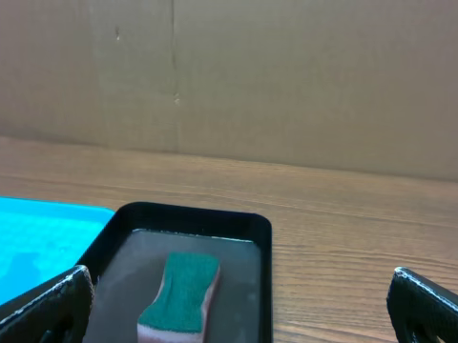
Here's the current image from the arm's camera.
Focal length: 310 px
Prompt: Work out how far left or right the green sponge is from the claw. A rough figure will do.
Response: From here, 0.06 m to the left.

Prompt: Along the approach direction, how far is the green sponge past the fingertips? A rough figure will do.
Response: Something like 0.12 m.

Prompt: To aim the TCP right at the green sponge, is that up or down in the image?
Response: The answer is down.

